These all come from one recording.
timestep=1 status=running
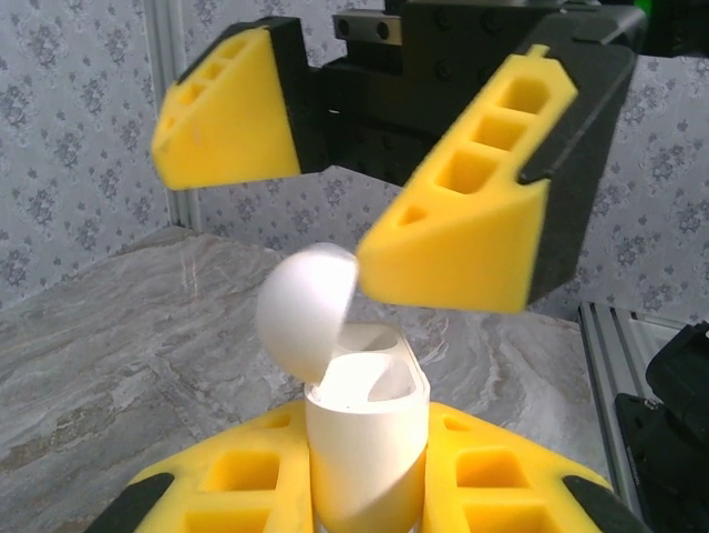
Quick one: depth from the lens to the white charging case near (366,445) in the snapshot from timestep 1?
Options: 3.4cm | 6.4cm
6.4cm

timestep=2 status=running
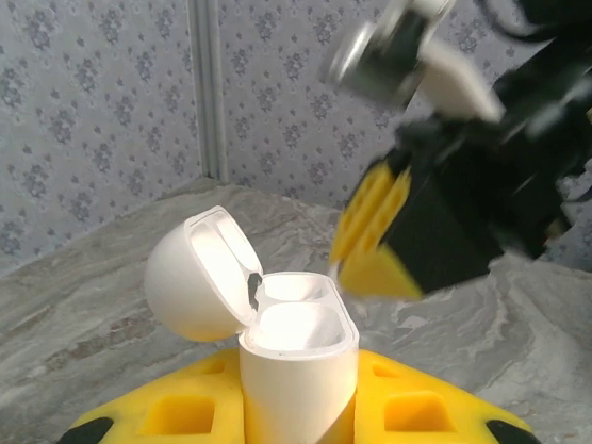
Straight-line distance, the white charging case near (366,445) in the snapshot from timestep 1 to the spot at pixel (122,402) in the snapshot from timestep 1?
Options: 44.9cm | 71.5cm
44.9cm

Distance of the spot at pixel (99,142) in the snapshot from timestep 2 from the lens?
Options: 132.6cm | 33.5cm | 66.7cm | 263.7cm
66.7cm

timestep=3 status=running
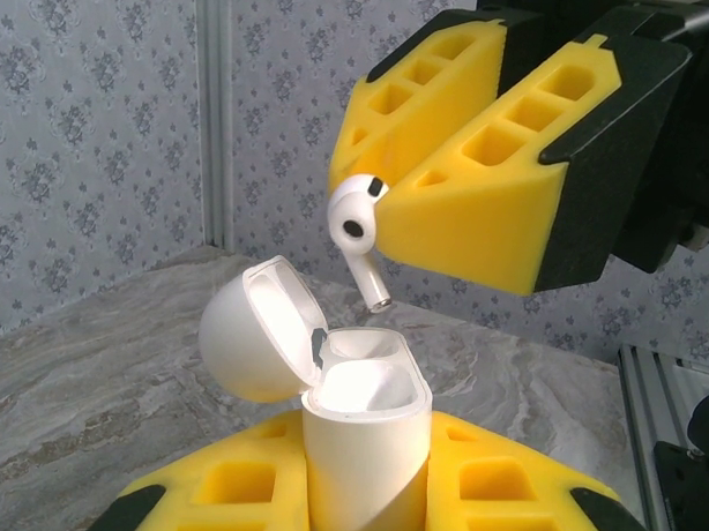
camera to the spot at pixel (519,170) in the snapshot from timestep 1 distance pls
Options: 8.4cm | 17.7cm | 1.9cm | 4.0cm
8.4cm

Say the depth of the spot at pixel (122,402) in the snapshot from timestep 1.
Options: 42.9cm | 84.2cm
42.9cm

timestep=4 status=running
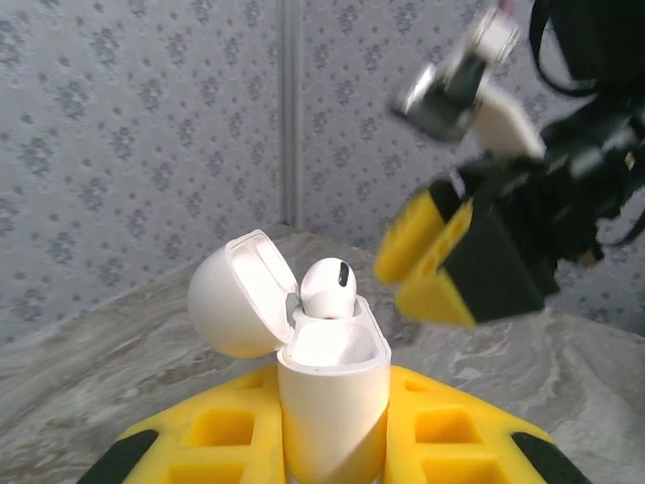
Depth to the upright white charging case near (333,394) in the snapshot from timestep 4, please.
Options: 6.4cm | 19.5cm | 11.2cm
6.4cm

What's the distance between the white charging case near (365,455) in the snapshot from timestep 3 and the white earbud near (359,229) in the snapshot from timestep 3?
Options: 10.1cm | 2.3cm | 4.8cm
4.8cm

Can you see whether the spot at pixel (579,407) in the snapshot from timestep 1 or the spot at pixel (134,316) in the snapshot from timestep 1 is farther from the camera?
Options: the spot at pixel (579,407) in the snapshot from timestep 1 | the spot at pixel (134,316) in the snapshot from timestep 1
the spot at pixel (134,316) in the snapshot from timestep 1

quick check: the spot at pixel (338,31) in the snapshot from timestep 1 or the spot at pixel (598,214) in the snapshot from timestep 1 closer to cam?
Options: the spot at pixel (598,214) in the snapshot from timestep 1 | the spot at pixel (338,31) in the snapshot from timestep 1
the spot at pixel (338,31) in the snapshot from timestep 1

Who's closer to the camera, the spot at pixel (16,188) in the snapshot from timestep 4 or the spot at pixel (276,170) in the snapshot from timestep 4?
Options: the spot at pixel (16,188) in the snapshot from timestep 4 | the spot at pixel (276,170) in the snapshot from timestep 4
the spot at pixel (16,188) in the snapshot from timestep 4

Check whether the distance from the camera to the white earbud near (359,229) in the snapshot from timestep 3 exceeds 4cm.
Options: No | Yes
Yes

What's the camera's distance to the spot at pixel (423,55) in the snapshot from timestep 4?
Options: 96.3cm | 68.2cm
68.2cm

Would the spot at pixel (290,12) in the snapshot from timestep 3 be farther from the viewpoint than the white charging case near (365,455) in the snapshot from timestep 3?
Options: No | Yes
Yes

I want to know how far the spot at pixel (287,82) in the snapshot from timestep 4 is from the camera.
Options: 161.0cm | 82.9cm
82.9cm

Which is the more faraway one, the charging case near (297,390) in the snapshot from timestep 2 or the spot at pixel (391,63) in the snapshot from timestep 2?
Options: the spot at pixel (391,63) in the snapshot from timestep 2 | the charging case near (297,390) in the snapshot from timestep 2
the spot at pixel (391,63) in the snapshot from timestep 2

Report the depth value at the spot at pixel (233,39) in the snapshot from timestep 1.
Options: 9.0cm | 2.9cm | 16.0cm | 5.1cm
16.0cm

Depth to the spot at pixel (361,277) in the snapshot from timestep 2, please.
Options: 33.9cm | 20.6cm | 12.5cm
20.6cm

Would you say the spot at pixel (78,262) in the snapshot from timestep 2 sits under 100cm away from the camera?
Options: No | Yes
Yes

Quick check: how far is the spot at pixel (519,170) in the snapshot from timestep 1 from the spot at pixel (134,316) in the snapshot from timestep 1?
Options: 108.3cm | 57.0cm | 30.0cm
57.0cm

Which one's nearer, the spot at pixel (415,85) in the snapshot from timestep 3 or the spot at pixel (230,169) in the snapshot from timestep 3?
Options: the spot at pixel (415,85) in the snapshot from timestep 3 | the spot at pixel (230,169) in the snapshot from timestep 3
the spot at pixel (415,85) in the snapshot from timestep 3

